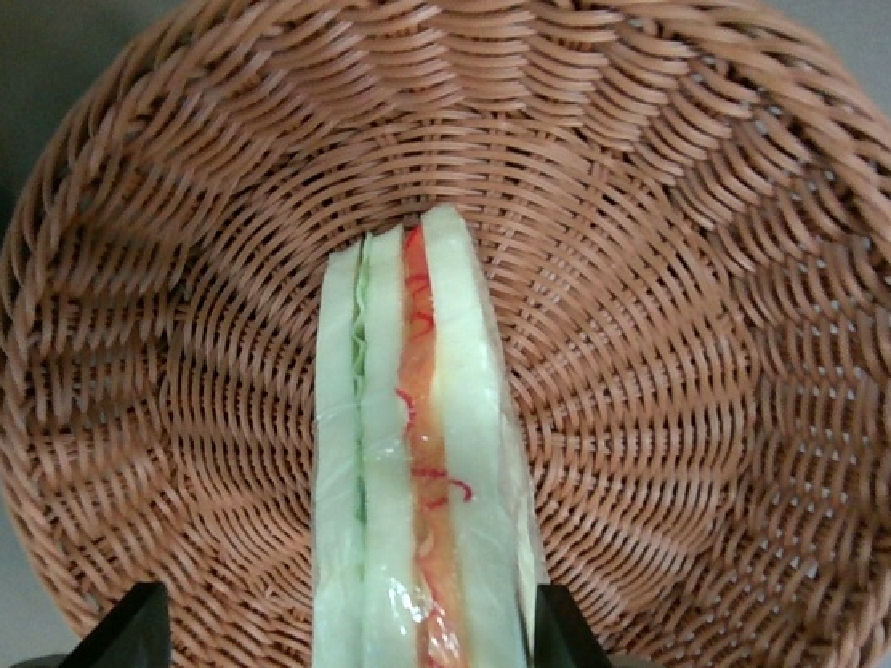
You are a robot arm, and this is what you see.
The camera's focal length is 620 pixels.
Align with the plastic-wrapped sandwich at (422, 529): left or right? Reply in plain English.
With the gripper as reference, the plastic-wrapped sandwich at (422, 529) sits to the right.
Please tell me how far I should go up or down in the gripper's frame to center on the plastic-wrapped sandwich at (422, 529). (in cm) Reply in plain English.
The TCP, moving up or down in the tool frame to center on the plastic-wrapped sandwich at (422, 529), needs to go 2.3 cm up.
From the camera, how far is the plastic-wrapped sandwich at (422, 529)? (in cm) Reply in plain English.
From the viewpoint of this photo, the plastic-wrapped sandwich at (422, 529) is 14.5 cm away.
